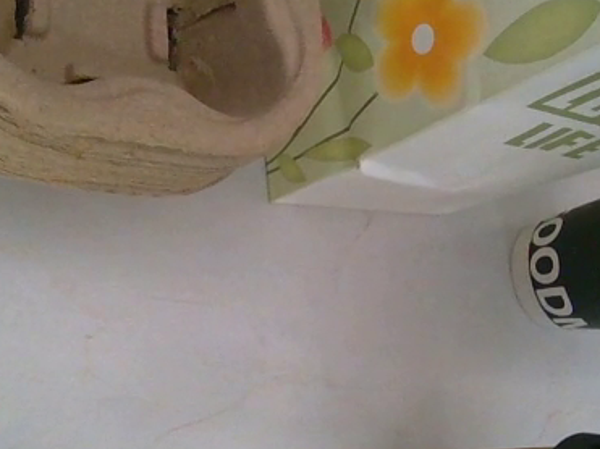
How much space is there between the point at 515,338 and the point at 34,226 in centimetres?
26.1

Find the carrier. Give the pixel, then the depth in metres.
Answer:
(104, 25), 0.195 metres

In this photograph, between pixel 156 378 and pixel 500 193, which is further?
pixel 500 193

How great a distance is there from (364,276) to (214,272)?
0.261 ft

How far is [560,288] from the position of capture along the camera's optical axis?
33.9 centimetres

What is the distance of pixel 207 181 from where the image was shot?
0.615ft

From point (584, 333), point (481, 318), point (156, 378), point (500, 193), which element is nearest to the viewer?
point (156, 378)

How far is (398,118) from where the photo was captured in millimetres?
212

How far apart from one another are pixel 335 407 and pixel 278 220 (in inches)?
3.32

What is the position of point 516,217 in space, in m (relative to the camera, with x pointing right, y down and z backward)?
(0.127, -0.004, -0.378)

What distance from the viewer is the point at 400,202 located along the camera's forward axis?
0.293m

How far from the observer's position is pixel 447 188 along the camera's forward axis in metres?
0.262

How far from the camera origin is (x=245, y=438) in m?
0.241

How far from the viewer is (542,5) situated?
0.168m

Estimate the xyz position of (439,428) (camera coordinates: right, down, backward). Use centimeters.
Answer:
(6.7, 9.9, -30.5)

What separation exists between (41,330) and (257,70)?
0.110m

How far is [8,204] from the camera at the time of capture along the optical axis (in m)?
0.209

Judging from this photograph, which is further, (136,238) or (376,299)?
(376,299)
